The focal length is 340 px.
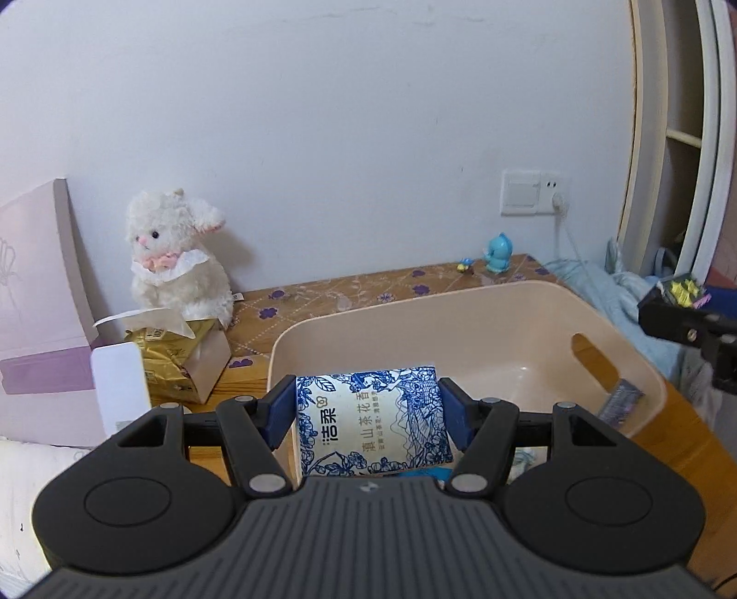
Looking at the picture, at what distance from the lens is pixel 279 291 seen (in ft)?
1.92

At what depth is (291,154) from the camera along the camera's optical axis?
19.28 inches

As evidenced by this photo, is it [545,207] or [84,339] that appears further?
[545,207]

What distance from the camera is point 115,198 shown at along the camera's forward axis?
446 mm

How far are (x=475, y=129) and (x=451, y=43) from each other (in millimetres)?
160

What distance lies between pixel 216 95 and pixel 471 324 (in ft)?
1.57

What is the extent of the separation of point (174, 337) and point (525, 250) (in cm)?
66.3

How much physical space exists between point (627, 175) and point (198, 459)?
1.00 m

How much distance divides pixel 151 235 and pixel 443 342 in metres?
0.40

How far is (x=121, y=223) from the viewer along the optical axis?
18.48 inches

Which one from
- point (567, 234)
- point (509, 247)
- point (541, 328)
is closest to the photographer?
point (541, 328)

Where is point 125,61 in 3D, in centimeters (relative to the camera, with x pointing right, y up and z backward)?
(-38.4, 37.7, -33.2)

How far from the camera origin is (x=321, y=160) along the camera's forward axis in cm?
50.5

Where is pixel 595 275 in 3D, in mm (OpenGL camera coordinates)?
(505, 59, -650)

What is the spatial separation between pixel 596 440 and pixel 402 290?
1.637ft

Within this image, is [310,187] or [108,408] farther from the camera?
[310,187]

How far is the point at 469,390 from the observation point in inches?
14.59

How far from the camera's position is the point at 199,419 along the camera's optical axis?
89 millimetres

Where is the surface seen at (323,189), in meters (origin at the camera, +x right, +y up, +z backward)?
(-0.075, 0.181, -0.530)

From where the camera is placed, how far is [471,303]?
0.34 metres

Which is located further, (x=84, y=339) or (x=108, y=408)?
(x=84, y=339)

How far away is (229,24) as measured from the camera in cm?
35.4

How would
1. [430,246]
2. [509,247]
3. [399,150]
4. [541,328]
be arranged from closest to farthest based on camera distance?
1. [541,328]
2. [399,150]
3. [509,247]
4. [430,246]
